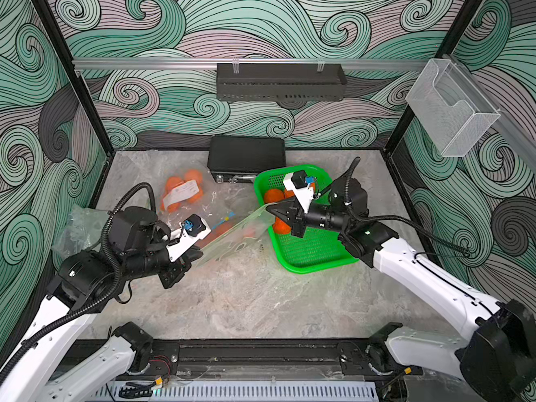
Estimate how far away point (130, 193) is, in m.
0.49
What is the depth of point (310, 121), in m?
1.18
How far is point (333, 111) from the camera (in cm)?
114.4
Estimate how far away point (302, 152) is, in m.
1.24
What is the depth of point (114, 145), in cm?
126.4
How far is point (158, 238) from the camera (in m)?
0.59
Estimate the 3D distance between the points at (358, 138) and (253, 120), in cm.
45.9
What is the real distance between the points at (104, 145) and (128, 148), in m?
0.09
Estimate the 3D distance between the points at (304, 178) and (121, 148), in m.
0.91
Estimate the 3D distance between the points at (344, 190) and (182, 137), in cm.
81.1
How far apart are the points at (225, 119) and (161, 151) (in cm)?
30.2
